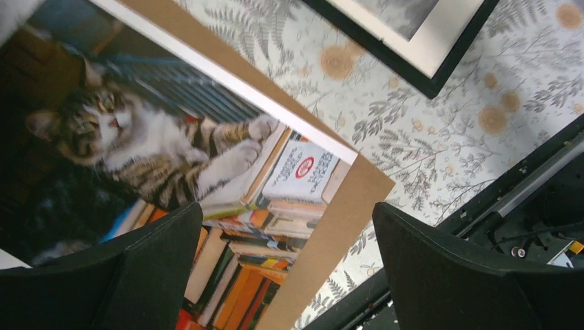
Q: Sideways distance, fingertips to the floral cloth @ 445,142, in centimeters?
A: Something like 19.4 centimeters to the right.
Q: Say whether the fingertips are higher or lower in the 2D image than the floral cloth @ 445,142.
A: In the 2D image, the fingertips appear lower than the floral cloth @ 445,142.
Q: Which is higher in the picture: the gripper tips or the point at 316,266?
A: In the picture, the gripper tips appear higher than the point at 316,266.
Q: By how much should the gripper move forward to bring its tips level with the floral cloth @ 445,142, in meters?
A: Looks like 0.183 meters.
